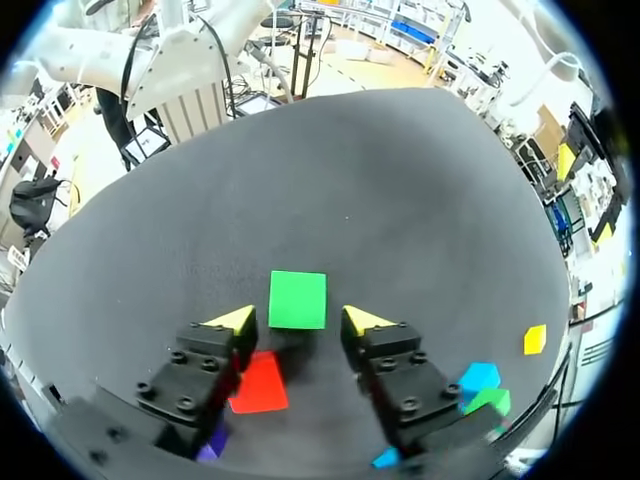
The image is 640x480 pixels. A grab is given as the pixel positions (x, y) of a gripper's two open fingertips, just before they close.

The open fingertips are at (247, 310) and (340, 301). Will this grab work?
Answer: Yes

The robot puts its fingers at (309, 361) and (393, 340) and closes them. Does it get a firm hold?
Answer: No

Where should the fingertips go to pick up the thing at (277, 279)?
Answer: [[253, 300], [334, 303]]

